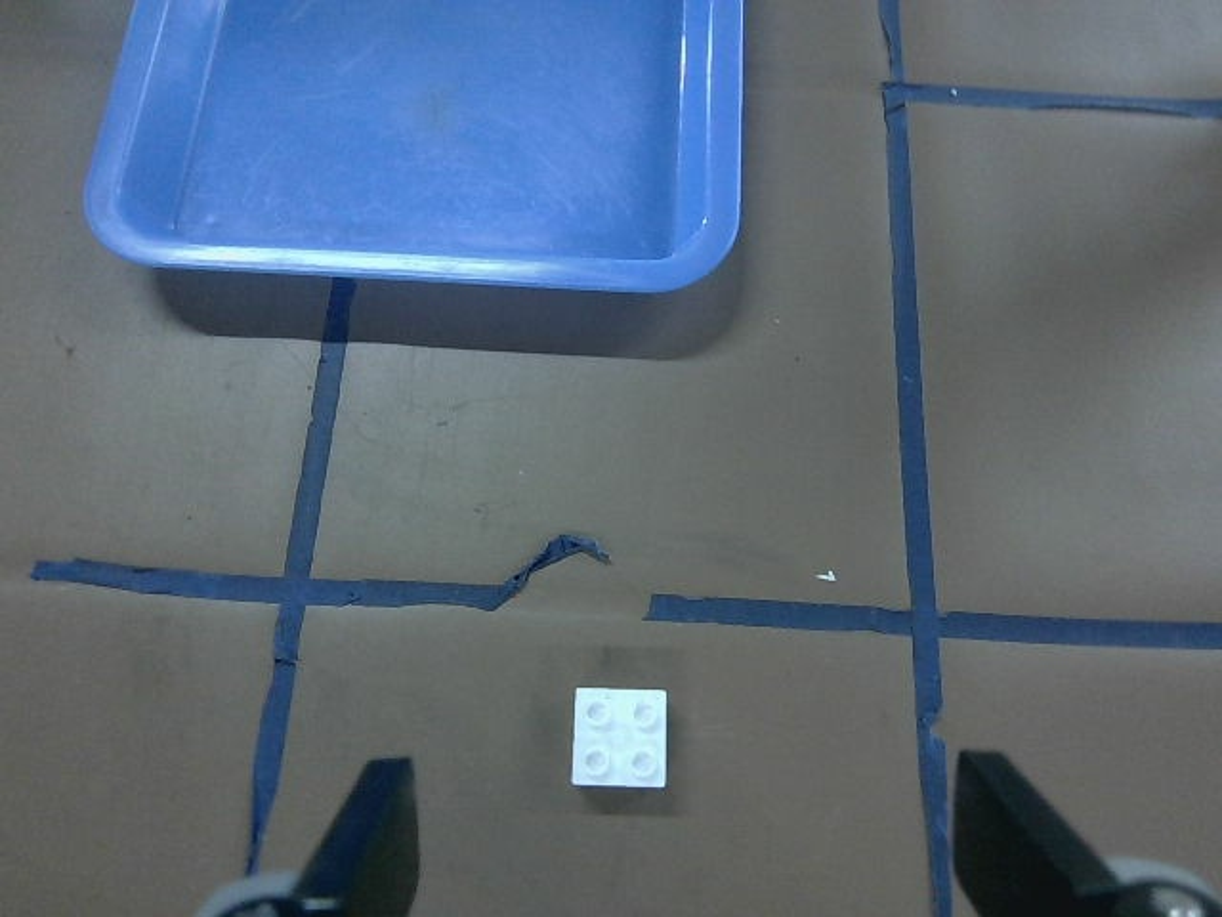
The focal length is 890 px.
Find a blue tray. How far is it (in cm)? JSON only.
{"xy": [478, 142], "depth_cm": 39.7}
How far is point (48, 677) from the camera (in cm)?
32.7
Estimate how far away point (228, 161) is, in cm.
39.3
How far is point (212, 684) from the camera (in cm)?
32.6
